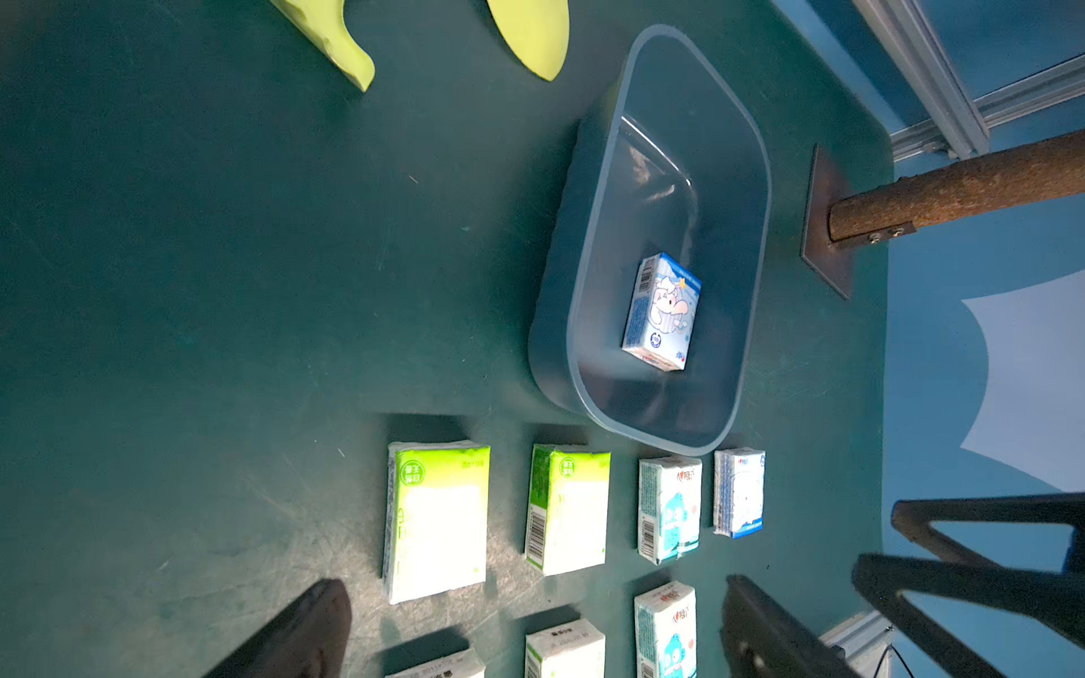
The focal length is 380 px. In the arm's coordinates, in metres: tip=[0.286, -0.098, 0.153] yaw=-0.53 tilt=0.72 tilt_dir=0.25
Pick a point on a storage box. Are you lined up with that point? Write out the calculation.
Storage box: at (727, 247)
Going straight down, the gripper lands at: (417, 471)
Offset right in the image ≈ 0.239 m
Offset up in the image ≈ 0.136 m
Image right, in the arm's axes = (cos(yaw), sin(yaw)) = (cos(-0.53), sin(-0.53)) = (0.863, -0.506)
Image up, in the arm's axes = (-sin(yaw), cos(yaw)) = (0.506, 0.863)
Move = offset right * image right + offset up * image up = 0.239 * (0.863, -0.506) + 0.136 * (0.506, 0.863) = (0.275, -0.004) m
New position = tip + move = (0.286, -0.098) + (0.275, -0.004) = (0.561, -0.102) m
Distance to move = sqrt(0.275^2 + (-0.004)^2) = 0.275 m
Lined up (within 0.02 m)? 0.275 >= 0.02, so no
